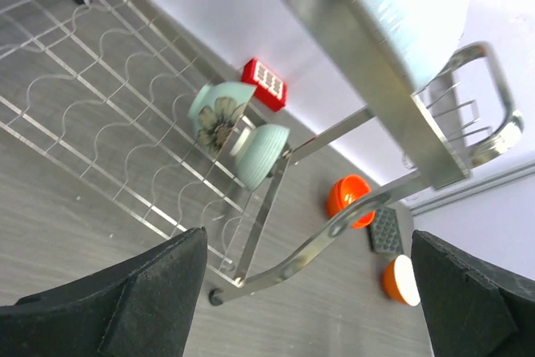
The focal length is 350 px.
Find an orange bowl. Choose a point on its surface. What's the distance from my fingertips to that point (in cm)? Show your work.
Where the fingertips would meet: at (307, 236), depth ≈ 14.9 cm
Orange bowl: at (400, 286), depth ≈ 78.5 cm
Forward = object depth − fingertip depth = 78.5 − 14.9 = 63.6 cm
Right of the fingertips ≈ 19.9 cm
Down from the fingertips ≈ 19.1 cm
Distance = √(forward² + right² + down²) = √(63.6² + 19.9² + 19.1²) = 69.3 cm
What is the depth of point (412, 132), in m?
0.251
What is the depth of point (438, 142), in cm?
25.2
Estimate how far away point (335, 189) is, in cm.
72.2
